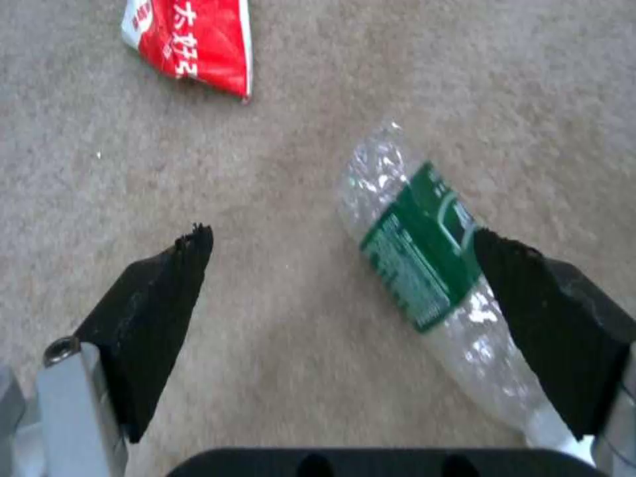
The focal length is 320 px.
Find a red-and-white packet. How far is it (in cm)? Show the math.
Position in the image: (193, 39)
Edge pixels: (136, 50), (252, 50)
Size in the image = 252 - 136 = 116 px
True size ≈ 8.4 cm
Depth = focal length × true size / size in the image = 320 × 8.4 / 116 = 23.2 cm
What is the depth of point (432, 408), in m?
0.20
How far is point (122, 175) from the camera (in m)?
0.24
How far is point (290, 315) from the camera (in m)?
0.22
